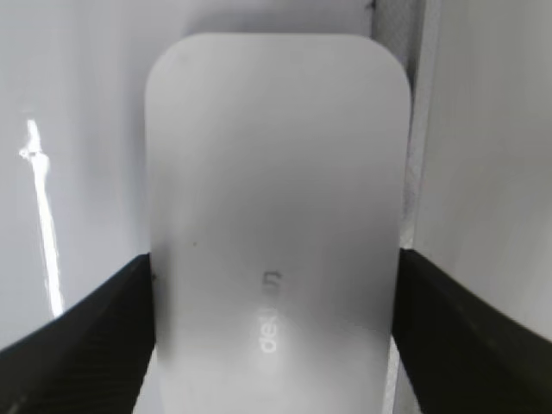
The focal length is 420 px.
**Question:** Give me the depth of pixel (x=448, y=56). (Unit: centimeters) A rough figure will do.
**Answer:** about 12 cm

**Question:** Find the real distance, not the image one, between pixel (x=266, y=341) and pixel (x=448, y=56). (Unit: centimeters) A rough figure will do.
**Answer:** about 10 cm

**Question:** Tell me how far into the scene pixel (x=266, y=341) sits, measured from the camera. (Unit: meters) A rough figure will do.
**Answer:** about 0.11 m

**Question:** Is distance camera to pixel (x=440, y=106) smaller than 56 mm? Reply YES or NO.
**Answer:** NO

